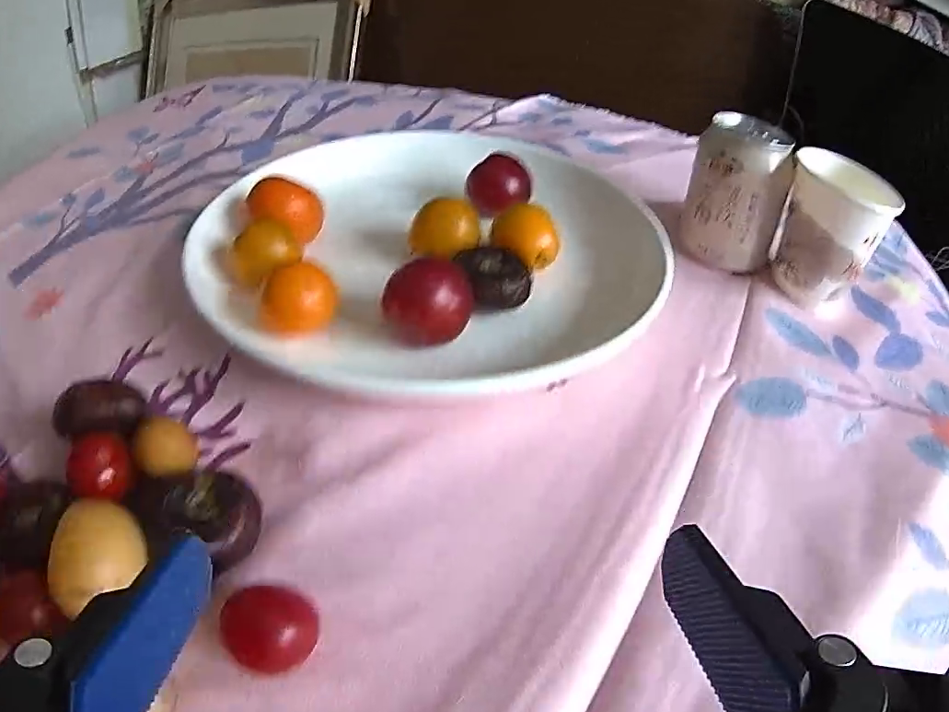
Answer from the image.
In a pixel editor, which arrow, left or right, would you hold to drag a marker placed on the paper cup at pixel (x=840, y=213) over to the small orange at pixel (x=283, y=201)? left
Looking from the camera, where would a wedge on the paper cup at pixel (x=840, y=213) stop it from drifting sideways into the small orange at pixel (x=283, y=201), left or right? left
